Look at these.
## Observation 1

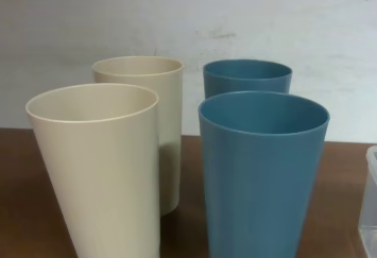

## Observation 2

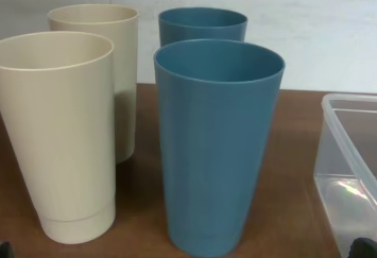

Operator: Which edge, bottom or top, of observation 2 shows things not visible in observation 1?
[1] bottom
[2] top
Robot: 1
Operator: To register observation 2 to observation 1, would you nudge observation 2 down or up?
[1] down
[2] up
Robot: 1
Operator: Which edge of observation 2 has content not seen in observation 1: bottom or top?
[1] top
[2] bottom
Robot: 2
